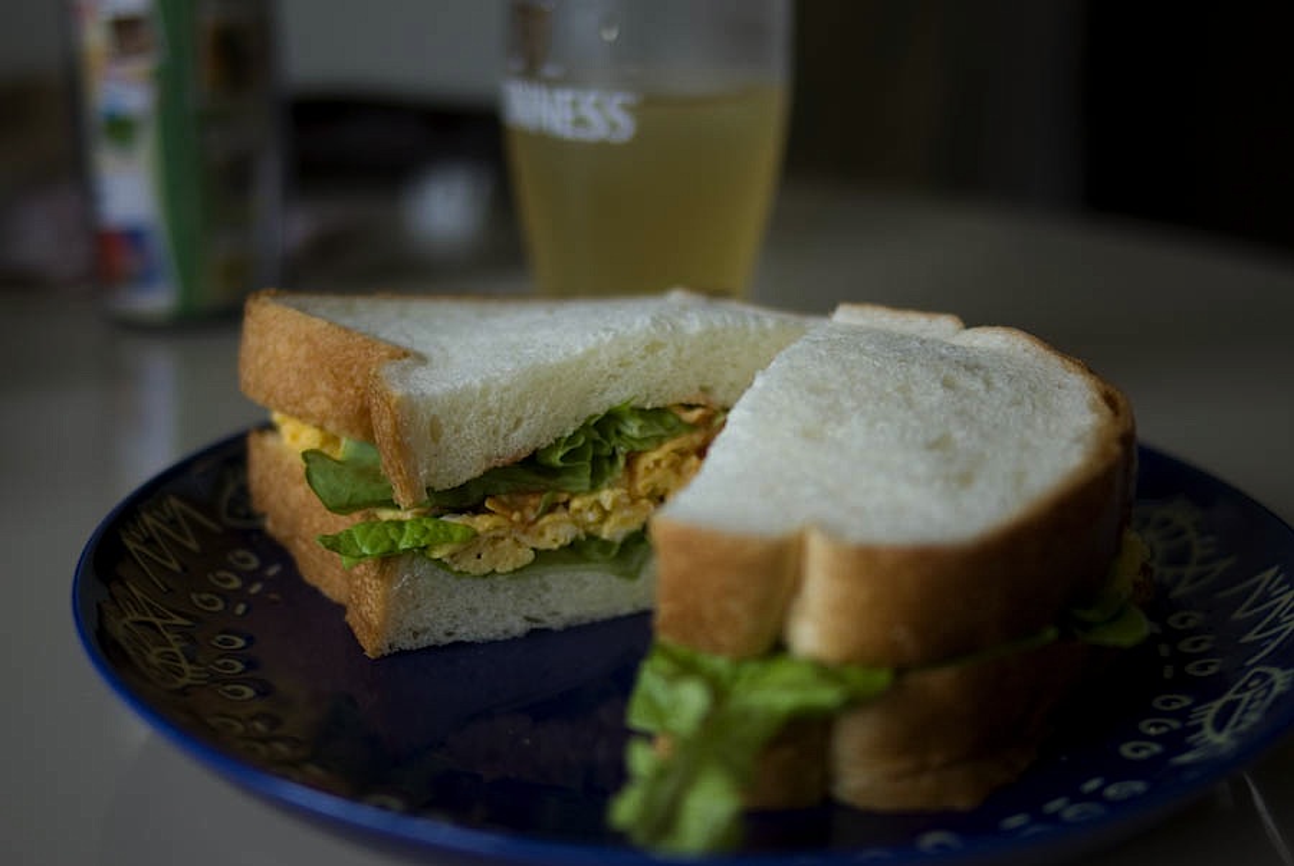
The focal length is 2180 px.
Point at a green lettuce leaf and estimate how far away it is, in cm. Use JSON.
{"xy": [526, 475], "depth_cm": 40.9}
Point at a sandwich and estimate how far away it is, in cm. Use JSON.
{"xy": [485, 446], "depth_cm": 40.3}
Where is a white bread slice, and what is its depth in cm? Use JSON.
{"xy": [493, 368], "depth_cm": 40.9}
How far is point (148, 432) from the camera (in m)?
0.51
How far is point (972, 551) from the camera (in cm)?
33.3
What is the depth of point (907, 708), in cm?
33.2
